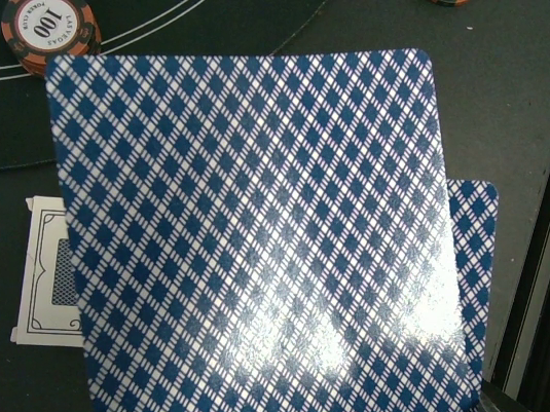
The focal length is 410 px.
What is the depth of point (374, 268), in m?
0.072
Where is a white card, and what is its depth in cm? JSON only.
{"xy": [49, 272], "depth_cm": 17.2}
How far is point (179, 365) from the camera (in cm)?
6.6
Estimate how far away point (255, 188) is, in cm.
6.8
